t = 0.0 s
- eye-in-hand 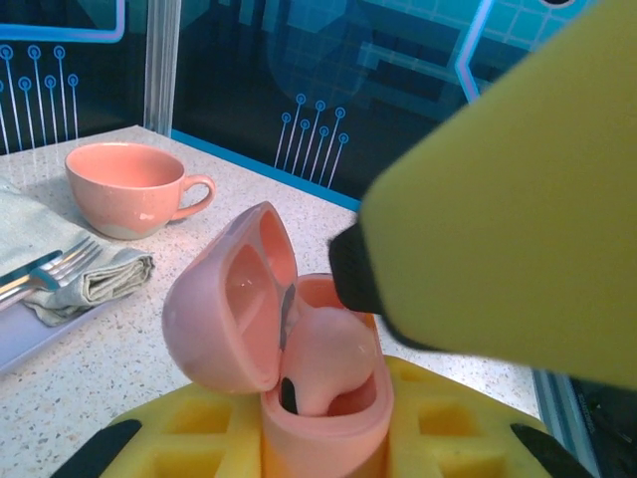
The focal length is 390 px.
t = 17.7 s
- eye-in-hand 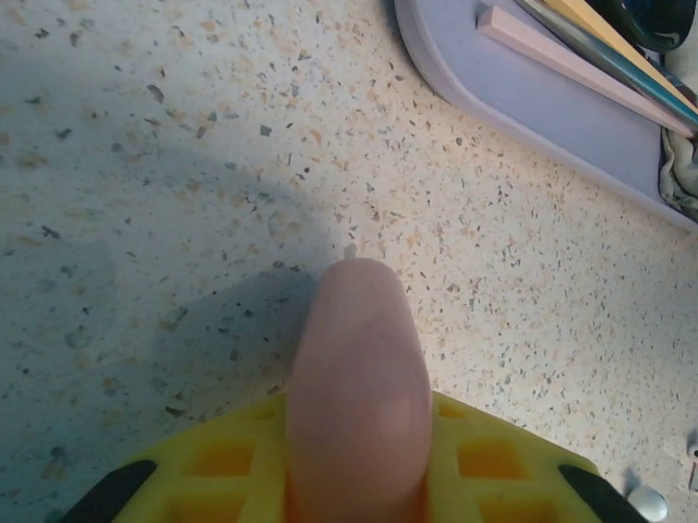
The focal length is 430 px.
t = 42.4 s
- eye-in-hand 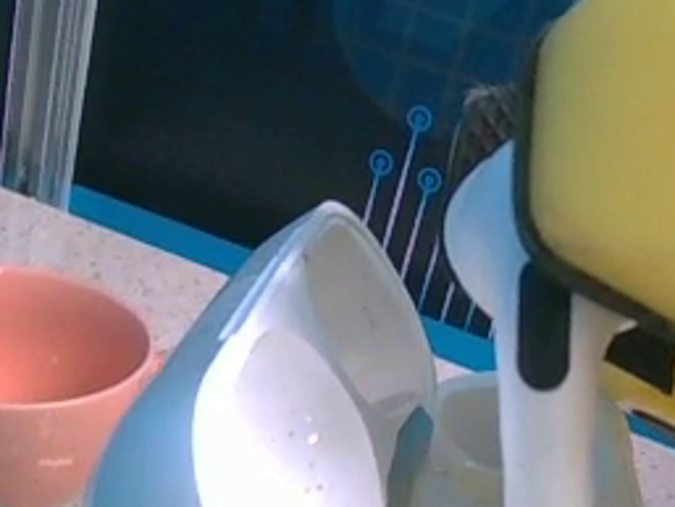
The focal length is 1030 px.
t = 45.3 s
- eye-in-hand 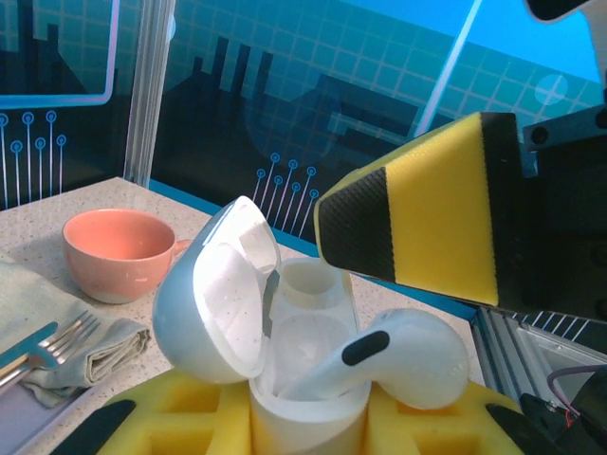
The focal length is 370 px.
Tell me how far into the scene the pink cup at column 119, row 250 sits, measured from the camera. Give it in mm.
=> 459
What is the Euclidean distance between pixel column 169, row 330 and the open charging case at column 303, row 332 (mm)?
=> 30
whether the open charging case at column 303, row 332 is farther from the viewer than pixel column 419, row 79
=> no
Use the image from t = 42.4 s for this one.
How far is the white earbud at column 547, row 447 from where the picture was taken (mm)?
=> 62
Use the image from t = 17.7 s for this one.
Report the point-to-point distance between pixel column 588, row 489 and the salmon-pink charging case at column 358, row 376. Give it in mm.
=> 34
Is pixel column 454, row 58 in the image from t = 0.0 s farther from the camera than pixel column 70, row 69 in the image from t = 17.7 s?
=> yes
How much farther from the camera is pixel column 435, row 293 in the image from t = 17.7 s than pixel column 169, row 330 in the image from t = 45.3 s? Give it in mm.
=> 69
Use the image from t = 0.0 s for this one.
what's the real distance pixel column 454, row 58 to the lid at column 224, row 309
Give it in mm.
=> 620
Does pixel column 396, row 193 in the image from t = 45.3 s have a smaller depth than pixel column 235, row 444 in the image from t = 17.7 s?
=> no
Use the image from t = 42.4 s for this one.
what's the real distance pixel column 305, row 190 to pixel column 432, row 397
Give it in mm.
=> 655
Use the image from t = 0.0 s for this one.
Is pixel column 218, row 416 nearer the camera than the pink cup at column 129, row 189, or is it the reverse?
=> pixel column 218, row 416
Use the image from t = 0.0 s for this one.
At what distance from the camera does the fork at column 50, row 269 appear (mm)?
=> 325
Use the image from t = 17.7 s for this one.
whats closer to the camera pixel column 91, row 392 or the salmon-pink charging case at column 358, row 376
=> salmon-pink charging case at column 358, row 376
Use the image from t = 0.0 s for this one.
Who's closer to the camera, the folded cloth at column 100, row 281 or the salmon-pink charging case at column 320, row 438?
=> salmon-pink charging case
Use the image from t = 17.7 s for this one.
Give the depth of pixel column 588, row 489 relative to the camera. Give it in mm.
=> 55
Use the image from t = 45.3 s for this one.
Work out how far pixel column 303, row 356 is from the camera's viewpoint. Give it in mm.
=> 80
